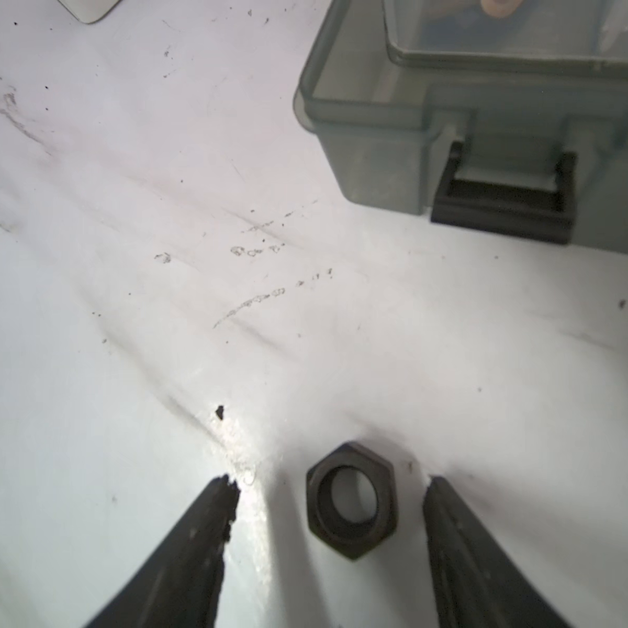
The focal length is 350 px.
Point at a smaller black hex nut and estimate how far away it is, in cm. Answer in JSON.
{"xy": [353, 537], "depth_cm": 9.0}
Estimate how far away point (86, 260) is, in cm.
16.1
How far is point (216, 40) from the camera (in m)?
0.180
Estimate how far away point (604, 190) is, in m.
0.080
